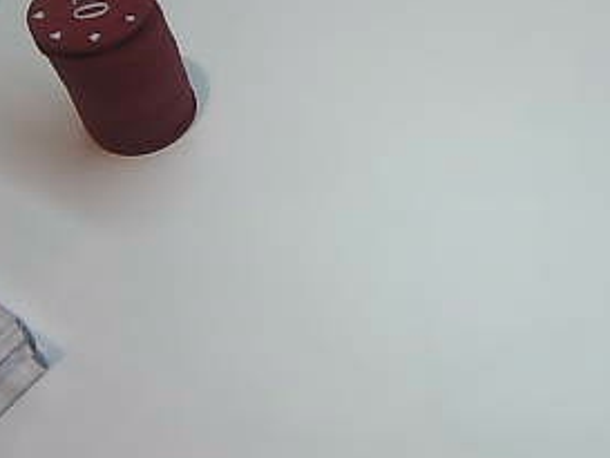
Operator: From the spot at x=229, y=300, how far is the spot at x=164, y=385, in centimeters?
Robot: My estimate is 3.2 centimeters.
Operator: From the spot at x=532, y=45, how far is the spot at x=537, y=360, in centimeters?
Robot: My estimate is 13.0 centimeters.
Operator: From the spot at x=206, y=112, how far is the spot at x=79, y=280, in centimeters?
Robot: My estimate is 7.5 centimeters.
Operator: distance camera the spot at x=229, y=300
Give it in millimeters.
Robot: Roughly 329 millimeters from the viewpoint.
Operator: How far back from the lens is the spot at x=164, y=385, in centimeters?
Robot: Its depth is about 31.6 centimeters.
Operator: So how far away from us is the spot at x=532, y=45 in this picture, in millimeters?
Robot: 371 millimeters, roughly.
